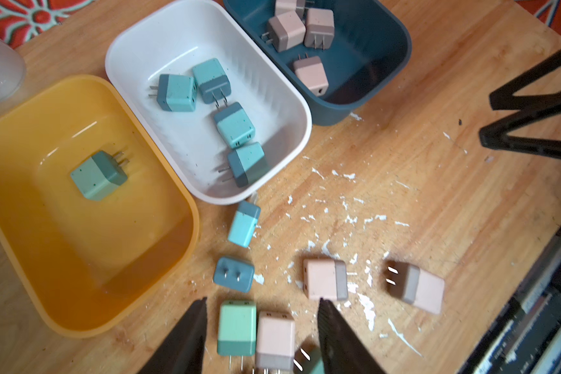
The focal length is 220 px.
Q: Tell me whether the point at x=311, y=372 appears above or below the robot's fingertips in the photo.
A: below
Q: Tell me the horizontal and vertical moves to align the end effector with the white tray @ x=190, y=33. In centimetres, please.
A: left: 10.0 and up: 13.3
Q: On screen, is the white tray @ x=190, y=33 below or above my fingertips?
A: above
